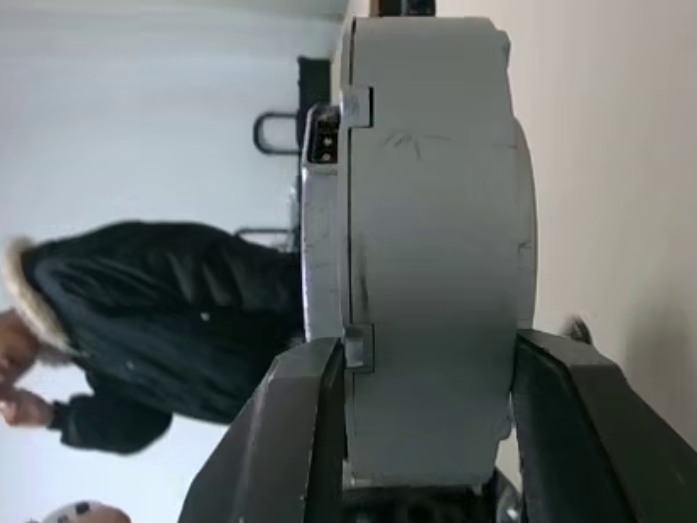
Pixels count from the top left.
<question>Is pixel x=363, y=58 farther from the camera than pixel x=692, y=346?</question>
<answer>no</answer>
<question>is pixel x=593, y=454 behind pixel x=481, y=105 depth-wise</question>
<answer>no</answer>
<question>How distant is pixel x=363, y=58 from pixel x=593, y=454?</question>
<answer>Best guess: 0.071 m.</answer>
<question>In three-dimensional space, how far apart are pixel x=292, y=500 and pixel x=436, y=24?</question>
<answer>~0.085 m</answer>
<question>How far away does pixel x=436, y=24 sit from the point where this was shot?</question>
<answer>Maybe 0.116 m.</answer>
